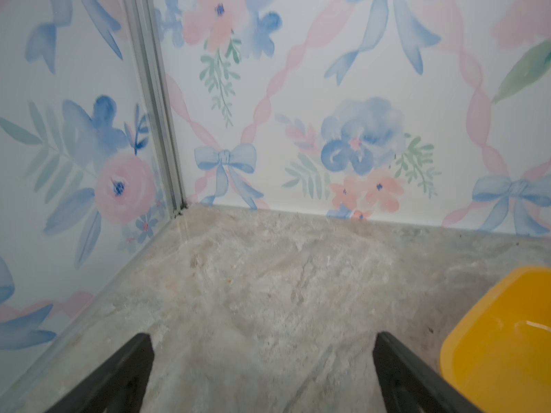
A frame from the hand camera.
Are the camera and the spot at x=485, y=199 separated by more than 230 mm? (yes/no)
yes

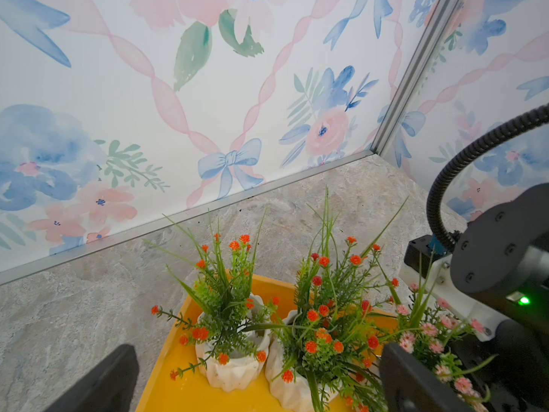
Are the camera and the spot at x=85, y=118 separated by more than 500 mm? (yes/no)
no

